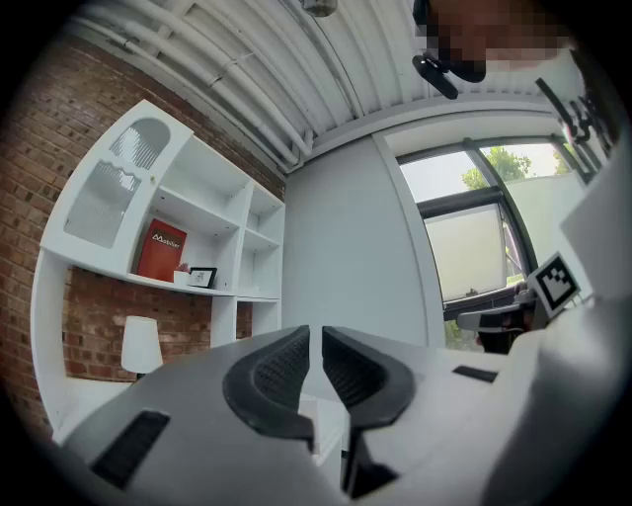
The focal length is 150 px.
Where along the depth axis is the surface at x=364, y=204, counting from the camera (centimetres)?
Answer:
About 108.4 centimetres from the camera.
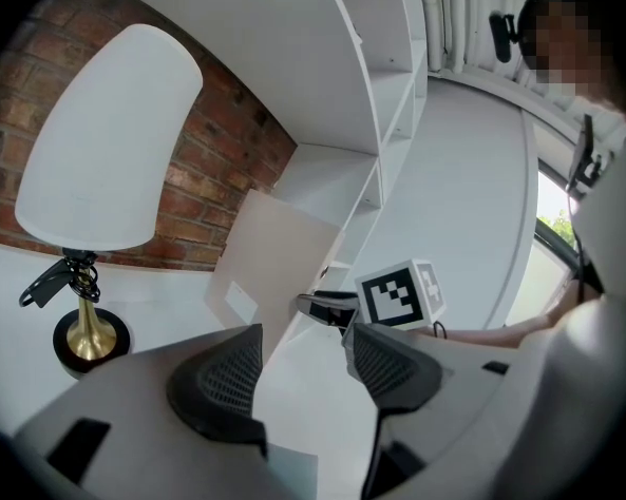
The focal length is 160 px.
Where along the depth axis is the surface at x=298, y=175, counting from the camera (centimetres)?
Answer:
About 37.8 centimetres from the camera.
